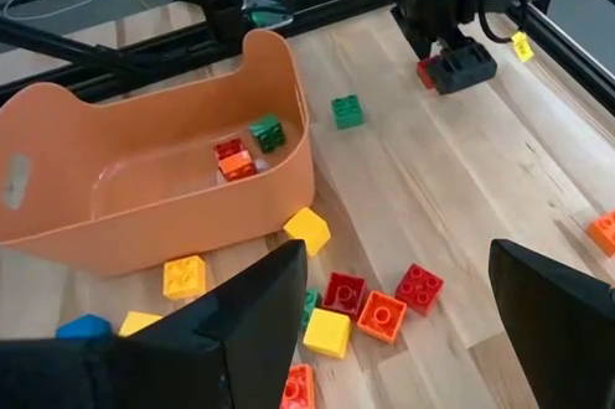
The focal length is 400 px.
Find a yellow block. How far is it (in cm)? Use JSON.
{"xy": [325, 340], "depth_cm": 31.8}
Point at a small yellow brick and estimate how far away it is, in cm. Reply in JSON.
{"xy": [305, 227], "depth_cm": 37.5}
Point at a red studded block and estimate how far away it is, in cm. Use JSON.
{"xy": [419, 289], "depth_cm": 34.6}
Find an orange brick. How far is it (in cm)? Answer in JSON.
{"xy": [614, 231], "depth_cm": 35.6}
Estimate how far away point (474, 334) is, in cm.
33.9
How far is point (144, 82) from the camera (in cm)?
54.5
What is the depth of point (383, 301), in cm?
34.4
